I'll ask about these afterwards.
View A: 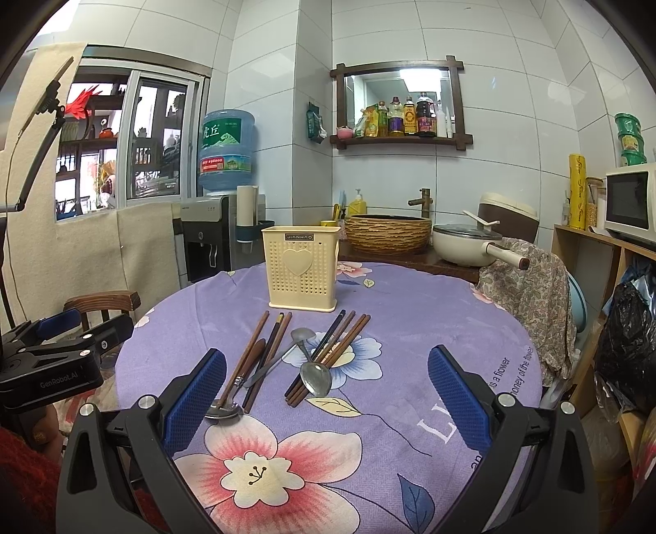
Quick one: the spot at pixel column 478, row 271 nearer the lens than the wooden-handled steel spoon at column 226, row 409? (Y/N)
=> N.
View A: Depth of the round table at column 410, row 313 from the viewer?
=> Approximately 46 cm.
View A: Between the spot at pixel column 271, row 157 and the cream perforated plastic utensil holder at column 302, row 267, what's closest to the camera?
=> The cream perforated plastic utensil holder at column 302, row 267.
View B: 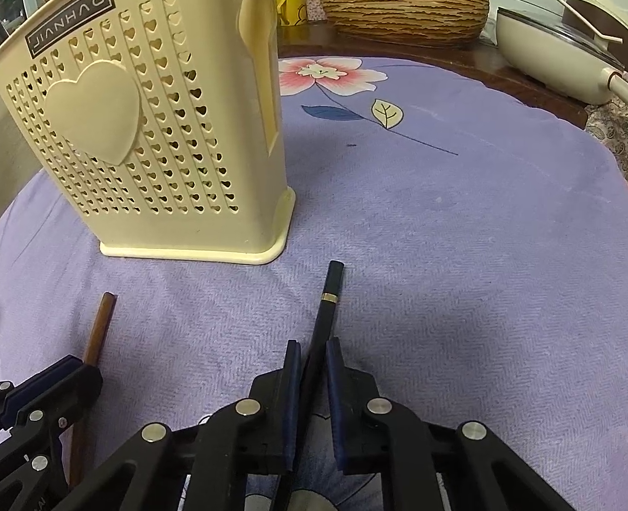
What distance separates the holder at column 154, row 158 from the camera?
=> Approximately 11 cm.
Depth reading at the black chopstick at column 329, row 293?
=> Approximately 14 cm.
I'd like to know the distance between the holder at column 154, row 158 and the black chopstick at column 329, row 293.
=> Approximately 10 cm.
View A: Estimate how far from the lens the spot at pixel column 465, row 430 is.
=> Approximately 7 cm.
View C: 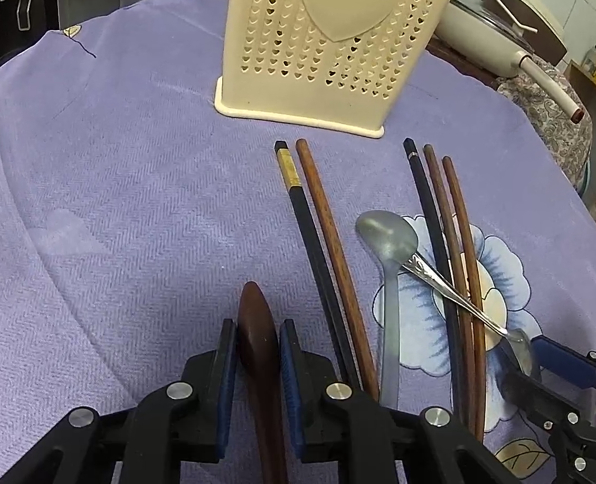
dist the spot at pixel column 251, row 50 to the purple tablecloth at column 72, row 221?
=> Approximately 14 cm.
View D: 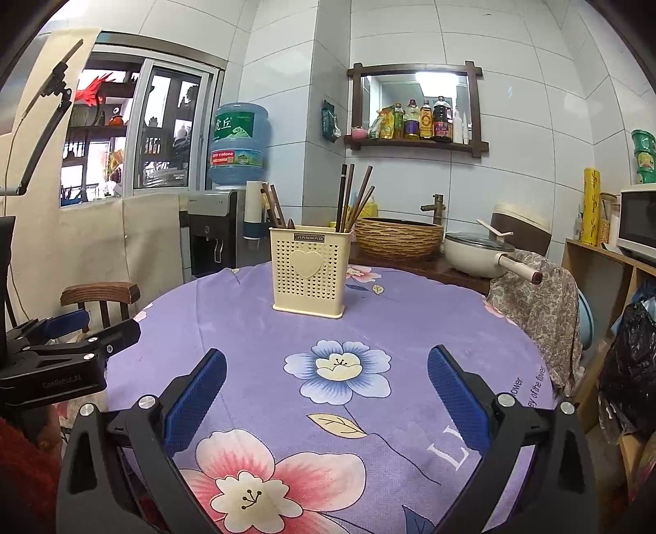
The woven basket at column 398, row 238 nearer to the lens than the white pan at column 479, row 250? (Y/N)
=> N.
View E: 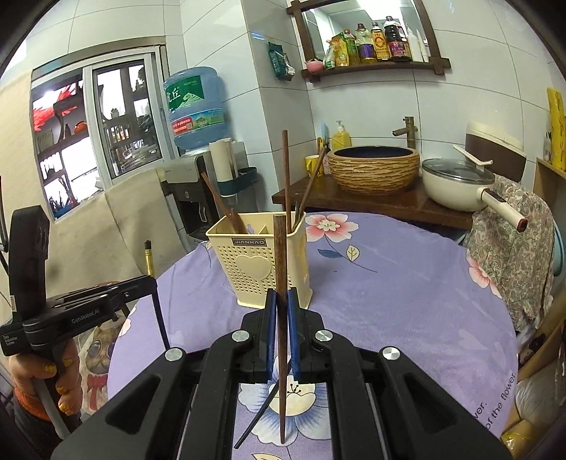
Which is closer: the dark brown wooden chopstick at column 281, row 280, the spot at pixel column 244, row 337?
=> The spot at pixel column 244, row 337.
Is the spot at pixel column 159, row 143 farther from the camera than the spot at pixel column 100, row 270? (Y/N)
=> Y.
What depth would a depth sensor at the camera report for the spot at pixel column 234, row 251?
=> Approximately 31 cm.
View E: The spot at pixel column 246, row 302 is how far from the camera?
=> Approximately 38 cm.
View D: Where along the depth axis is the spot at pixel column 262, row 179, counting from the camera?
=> Approximately 114 cm.
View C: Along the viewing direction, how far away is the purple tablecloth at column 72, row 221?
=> Approximately 13 cm.
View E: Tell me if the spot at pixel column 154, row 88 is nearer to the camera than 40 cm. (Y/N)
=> N.
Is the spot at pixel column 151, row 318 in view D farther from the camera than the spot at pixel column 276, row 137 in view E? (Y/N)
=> N.
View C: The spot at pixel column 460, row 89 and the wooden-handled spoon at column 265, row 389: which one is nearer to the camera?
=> The wooden-handled spoon at column 265, row 389.
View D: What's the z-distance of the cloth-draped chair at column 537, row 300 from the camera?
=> Approximately 61 cm.
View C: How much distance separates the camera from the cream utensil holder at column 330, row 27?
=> Approximately 16 cm.
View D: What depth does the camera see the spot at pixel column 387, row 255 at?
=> Approximately 93 cm.
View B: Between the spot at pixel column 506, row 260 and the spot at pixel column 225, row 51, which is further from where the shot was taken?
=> The spot at pixel column 506, row 260.
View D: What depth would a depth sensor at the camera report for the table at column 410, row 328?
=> Approximately 41 cm.
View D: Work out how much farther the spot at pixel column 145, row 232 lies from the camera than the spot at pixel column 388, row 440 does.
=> Approximately 68 cm.
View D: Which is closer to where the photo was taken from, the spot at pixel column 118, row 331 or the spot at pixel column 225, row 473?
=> The spot at pixel column 118, row 331.
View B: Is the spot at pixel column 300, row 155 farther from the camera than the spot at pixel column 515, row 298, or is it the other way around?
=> The spot at pixel column 300, row 155.
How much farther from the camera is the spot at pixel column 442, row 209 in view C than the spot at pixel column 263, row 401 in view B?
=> 12 cm.
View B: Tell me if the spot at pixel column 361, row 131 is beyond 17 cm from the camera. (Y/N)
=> Y.
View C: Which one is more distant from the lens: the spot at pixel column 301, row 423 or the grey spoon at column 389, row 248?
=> The grey spoon at column 389, row 248.
